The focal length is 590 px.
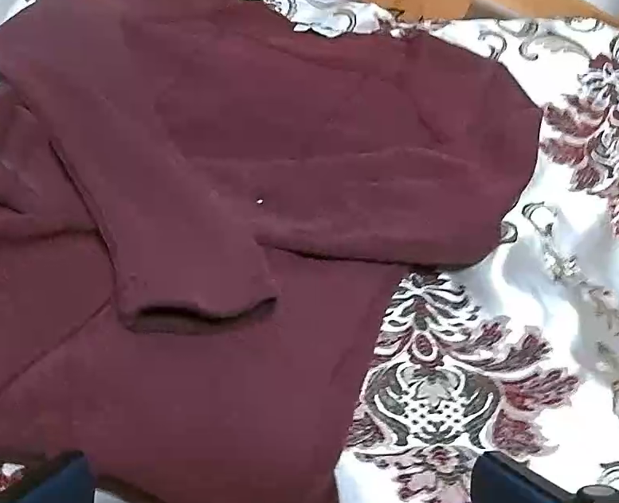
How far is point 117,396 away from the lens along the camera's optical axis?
0.820 feet

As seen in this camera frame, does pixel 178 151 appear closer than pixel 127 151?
No

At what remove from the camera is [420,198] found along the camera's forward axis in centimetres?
41.6

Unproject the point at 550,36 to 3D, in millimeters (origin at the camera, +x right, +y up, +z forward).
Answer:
(245, 225, 543)

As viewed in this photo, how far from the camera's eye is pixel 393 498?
24.9 cm

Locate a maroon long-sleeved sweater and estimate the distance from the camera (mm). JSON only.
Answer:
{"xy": [196, 207], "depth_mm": 346}

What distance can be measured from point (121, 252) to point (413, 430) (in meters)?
0.183

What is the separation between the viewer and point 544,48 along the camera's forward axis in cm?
53.6

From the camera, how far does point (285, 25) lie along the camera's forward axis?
0.569 metres

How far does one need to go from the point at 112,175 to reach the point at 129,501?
20.7cm

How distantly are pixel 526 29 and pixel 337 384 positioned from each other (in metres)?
0.459

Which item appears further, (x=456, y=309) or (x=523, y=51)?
(x=523, y=51)

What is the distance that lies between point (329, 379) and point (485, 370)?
0.095 m

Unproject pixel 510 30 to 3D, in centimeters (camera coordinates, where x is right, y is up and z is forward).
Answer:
(21.1, 23.6, 56.8)

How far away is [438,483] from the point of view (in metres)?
0.258

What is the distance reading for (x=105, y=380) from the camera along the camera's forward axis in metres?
0.256

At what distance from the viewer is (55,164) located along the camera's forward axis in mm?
353

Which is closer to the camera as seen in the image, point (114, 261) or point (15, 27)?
point (114, 261)
